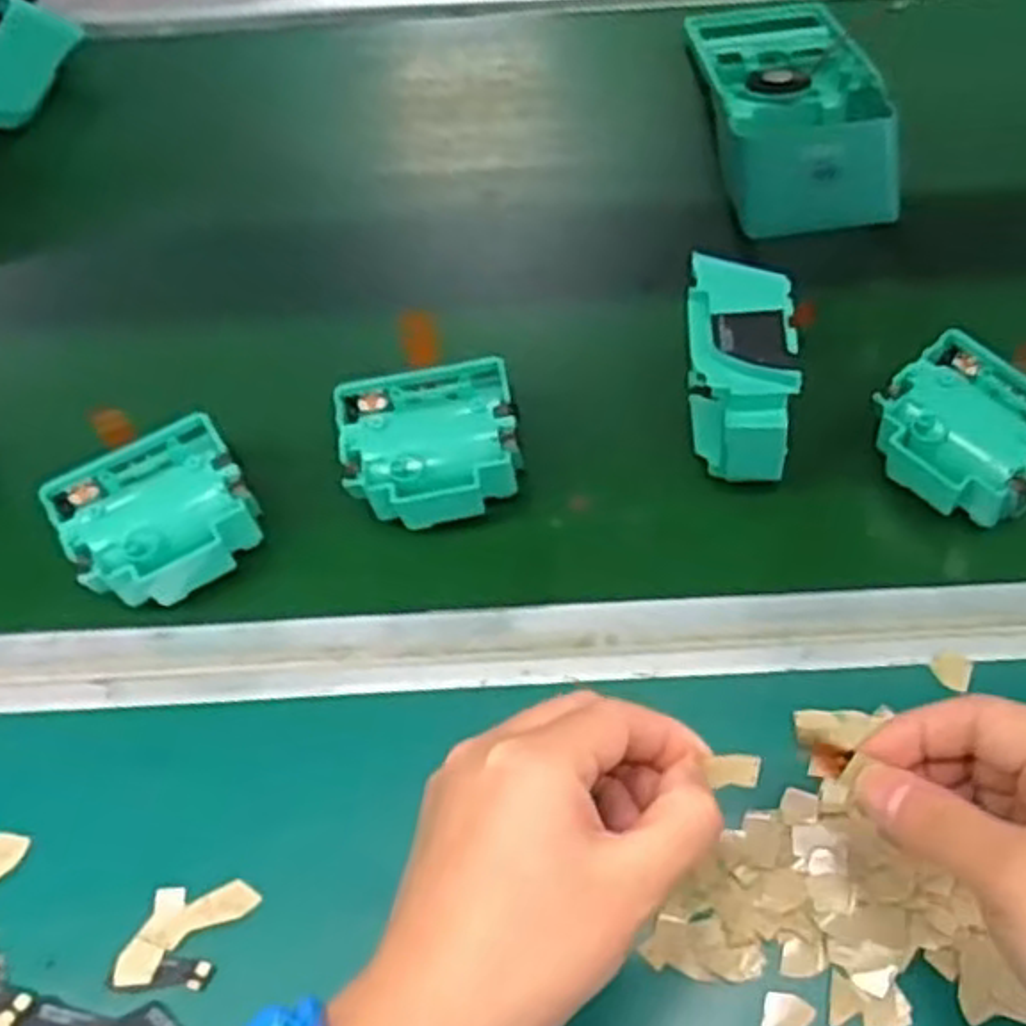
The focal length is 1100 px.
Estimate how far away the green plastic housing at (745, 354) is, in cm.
46.4
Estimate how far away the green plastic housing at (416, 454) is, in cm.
47.4
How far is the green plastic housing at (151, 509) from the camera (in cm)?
46.3
